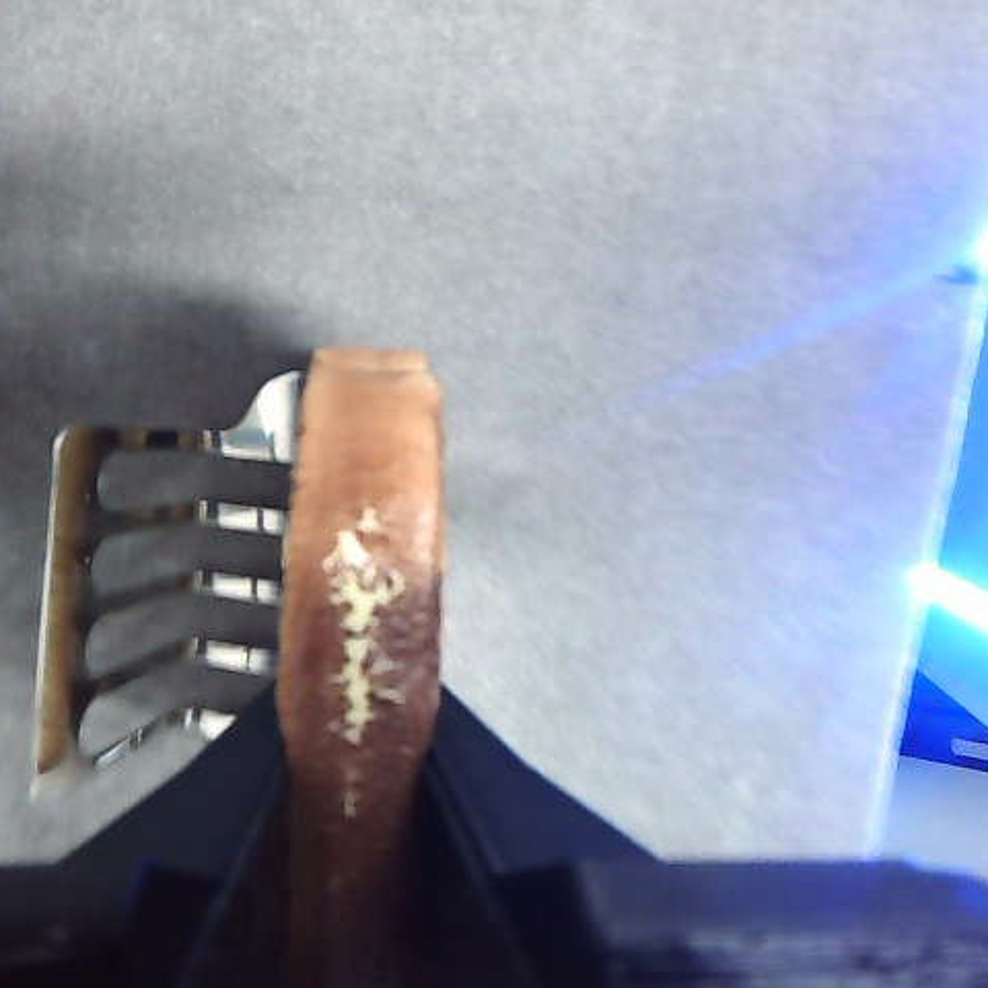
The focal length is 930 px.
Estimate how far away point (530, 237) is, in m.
0.235
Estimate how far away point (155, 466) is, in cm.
25.2
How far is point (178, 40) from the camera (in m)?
0.243
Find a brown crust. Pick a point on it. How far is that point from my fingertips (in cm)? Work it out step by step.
Where the fingertips would meet: pixel (354, 684), depth ≈ 13.3 cm
Brown crust: pixel (361, 626), depth ≈ 9.6 cm
Forward = object depth − fingertip depth = 9.6 − 13.3 = -3.7 cm
Right of the fingertips ≈ 0.1 cm
Down from the fingertips ≈ -1.3 cm
Distance = √(forward² + right² + down²) = √((-3.7)² + 0.1² + (-1.3)²) = 3.9 cm
